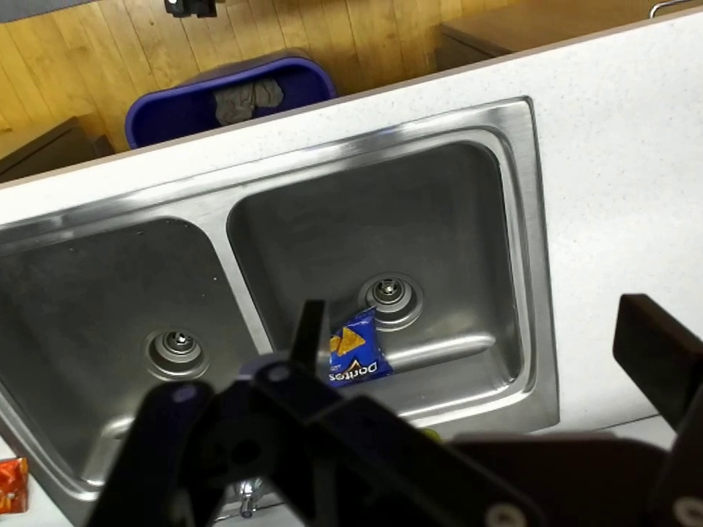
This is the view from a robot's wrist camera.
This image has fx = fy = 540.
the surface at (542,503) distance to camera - 8.1 cm.
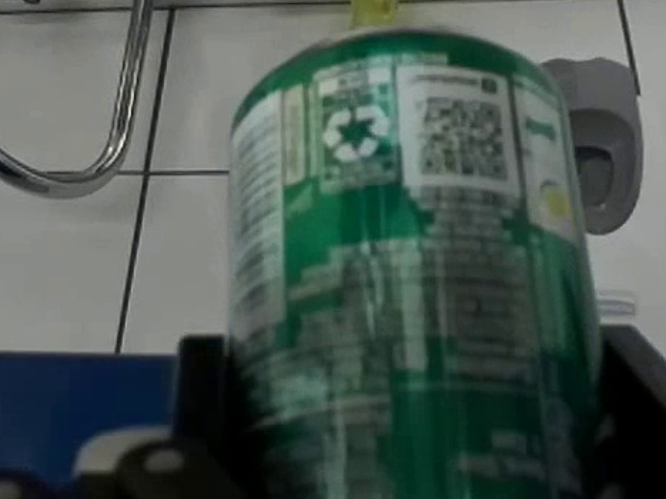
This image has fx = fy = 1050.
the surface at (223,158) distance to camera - 85.9 cm.
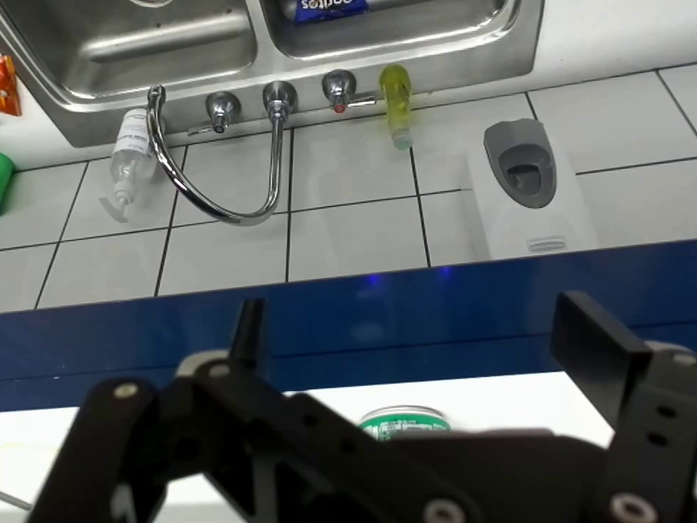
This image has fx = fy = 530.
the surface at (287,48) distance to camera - 84.1 cm.
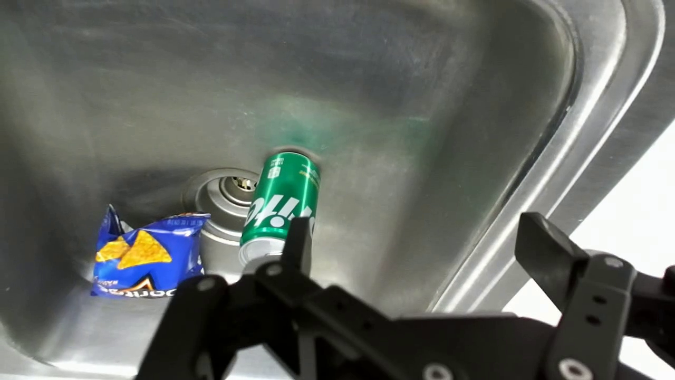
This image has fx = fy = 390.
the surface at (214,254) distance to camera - 41.3 cm.
